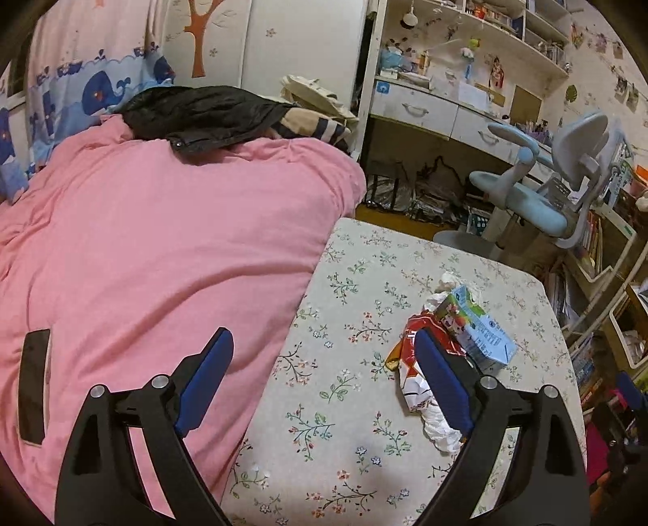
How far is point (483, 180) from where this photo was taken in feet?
2.181

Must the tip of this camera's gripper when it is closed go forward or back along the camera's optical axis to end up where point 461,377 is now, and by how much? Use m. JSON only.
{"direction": "back", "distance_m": 0.058}

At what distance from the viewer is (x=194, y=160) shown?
18.16 inches

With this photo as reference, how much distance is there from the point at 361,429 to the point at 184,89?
125.0cm

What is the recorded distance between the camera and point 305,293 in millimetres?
322

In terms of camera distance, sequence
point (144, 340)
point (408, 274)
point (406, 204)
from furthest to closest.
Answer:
point (406, 204), point (408, 274), point (144, 340)

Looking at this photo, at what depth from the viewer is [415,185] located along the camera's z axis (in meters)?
1.456

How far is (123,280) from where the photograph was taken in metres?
0.200

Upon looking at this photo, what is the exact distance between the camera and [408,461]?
17.0cm

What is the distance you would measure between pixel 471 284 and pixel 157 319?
0.466m

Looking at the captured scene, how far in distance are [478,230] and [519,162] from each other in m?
0.921

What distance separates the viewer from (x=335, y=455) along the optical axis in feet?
0.569

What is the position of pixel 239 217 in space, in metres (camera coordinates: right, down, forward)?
(-0.117, -0.066, 0.337)

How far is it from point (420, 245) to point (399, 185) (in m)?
1.099

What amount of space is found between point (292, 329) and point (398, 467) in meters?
0.191

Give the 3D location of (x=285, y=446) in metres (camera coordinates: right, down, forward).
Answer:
(-0.032, 0.160, 0.174)

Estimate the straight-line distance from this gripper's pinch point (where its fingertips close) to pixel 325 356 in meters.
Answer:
0.141

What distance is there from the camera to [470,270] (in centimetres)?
42.0

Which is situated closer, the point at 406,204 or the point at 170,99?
the point at 170,99

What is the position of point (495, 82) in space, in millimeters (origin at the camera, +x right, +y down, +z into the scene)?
(1158, -1213, 1023)

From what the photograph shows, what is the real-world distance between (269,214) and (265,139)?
0.324 meters

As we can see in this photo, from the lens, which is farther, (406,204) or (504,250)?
(406,204)

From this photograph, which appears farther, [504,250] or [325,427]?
[504,250]

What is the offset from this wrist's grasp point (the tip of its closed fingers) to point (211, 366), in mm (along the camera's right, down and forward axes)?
(-44, 7, -43)

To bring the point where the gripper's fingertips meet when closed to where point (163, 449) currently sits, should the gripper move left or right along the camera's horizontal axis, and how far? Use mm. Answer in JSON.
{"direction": "left", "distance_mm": 40}

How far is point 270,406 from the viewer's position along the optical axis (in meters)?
0.203

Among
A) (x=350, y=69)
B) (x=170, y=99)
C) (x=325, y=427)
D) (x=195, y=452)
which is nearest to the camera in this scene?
(x=195, y=452)
